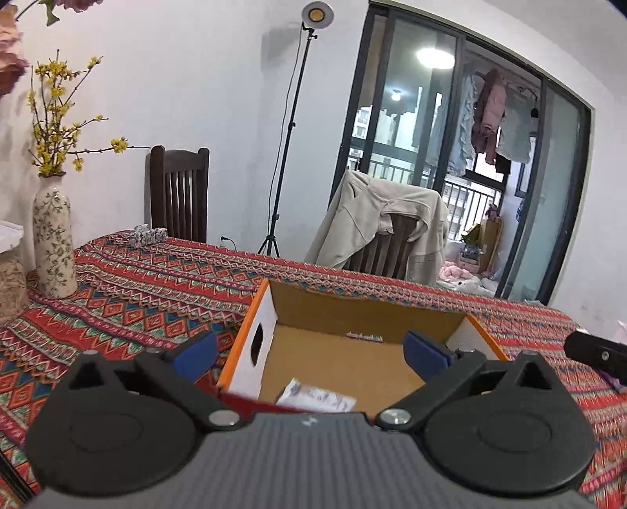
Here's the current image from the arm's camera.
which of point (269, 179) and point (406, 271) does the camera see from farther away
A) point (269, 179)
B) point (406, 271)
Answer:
A
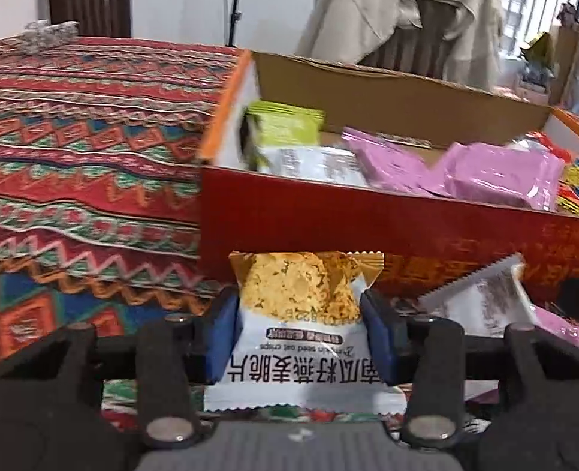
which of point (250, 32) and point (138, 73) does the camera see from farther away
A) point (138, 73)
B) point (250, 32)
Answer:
B
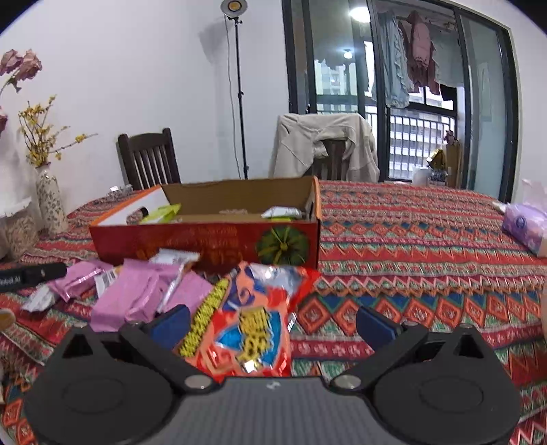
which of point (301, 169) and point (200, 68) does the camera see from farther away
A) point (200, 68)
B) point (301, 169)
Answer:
A
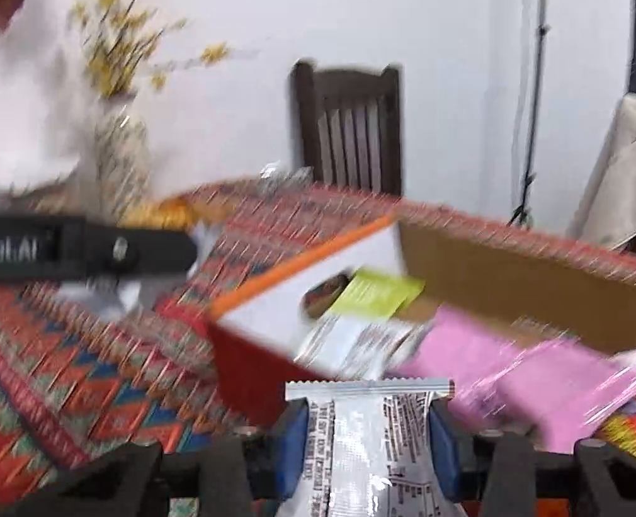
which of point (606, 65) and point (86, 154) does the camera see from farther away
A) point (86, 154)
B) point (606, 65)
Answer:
B
